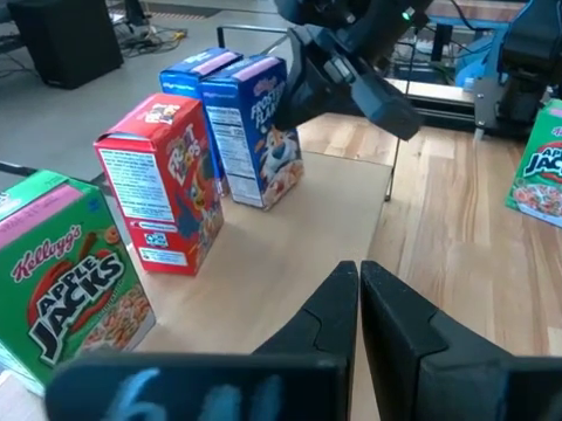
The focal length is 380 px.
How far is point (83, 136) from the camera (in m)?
2.426
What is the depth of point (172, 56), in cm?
362.9
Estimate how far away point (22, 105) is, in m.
2.772
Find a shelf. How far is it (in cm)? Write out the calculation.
Pixel: (302, 250)
Edges: (157, 320), (383, 188)
Size in pixels = √((383 - 157)² + (320 - 188)²) = 262 px
True size ≈ 24.5 cm
Distance = focal length · true size / size in pixels = 380 · 24.5 / 262 = 35.5 cm
